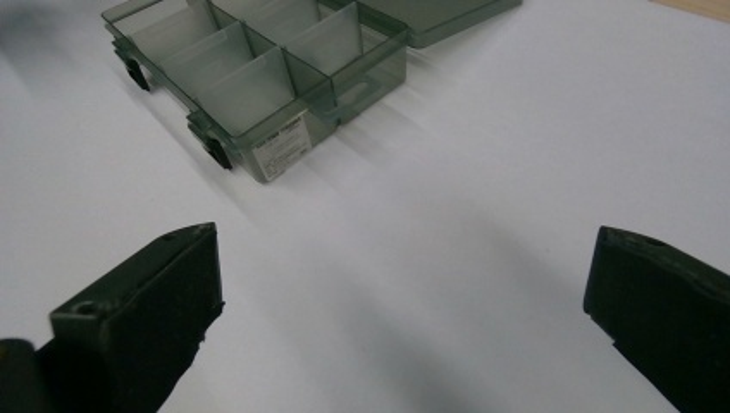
the spot at <164, 80> camera distance: 9 inches.
the spot at <357, 145> depth estimate: 9 inches.
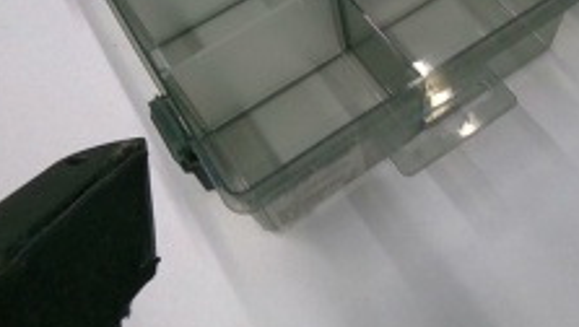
the spot at <344, 276> camera distance: 7 inches.
the spot at <141, 102> depth estimate: 9 inches.
